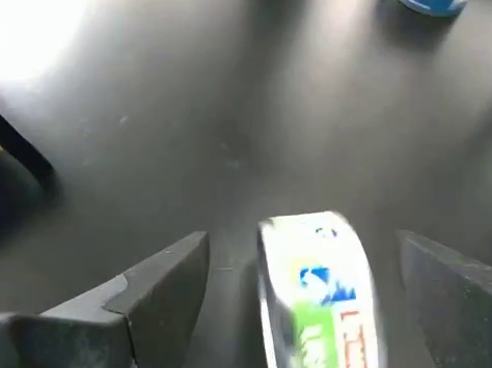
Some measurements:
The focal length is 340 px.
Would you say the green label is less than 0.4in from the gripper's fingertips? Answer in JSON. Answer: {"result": false}
